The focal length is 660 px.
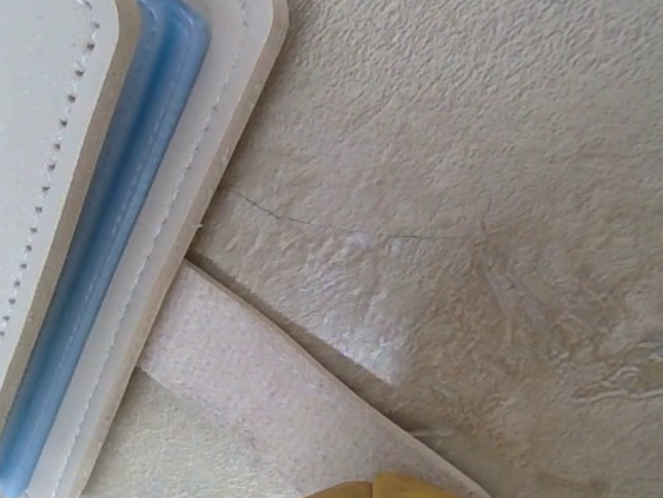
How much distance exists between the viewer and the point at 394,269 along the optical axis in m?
0.087

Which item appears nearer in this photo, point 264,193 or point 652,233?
point 652,233

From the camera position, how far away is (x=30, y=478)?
11.2 centimetres

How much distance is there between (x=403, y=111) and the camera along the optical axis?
8.1 cm

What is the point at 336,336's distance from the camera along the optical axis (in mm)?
93

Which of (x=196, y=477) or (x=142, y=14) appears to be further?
(x=196, y=477)

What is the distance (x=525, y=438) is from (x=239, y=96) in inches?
2.27

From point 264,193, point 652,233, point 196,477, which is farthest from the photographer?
point 196,477

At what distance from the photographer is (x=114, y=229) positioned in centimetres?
9.1

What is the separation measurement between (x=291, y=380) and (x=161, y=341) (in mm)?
22

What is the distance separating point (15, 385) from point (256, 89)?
0.053m

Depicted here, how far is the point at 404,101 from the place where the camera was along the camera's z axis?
81mm

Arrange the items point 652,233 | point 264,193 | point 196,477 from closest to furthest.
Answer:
point 652,233 → point 264,193 → point 196,477

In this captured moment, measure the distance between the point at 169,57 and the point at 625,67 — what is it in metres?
0.052

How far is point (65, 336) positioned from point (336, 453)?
43mm

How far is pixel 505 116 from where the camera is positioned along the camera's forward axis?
76 millimetres

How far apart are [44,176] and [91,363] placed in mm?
34

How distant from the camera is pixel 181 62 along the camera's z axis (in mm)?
81

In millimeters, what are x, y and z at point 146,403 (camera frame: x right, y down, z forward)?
(-31, 26, 113)

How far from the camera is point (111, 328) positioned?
0.098 m

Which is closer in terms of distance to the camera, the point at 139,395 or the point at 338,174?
the point at 338,174

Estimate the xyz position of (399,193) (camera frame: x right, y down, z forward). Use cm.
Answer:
(0.9, -0.7, 8.4)

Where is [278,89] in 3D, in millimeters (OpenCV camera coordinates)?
(-7, -21, 87)
